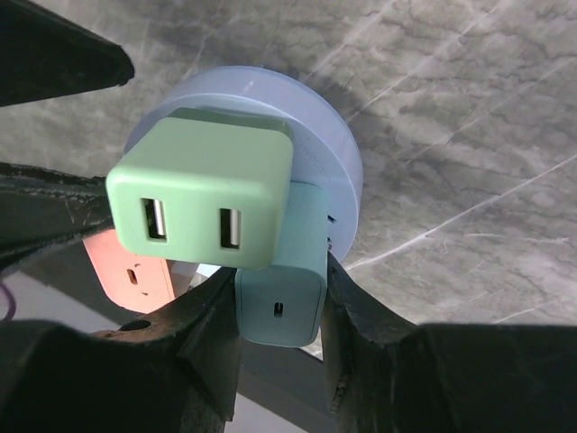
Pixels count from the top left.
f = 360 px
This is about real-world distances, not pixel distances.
distance point column 52, row 186 and point column 418, row 220
No need to be exact. The distance separating point column 52, row 186 and point column 418, row 220 is roughly 169 millimetres.
distance point column 239, row 223 and point column 553, row 119
No need to be exact. The distance separating point column 239, row 223 and point column 553, row 119 is roughly 146 millimetres.
distance point column 209, row 61 and point column 343, row 346
No need to be exact. The distance separating point column 209, row 61 and point column 343, row 346 is roughly 166 millimetres.
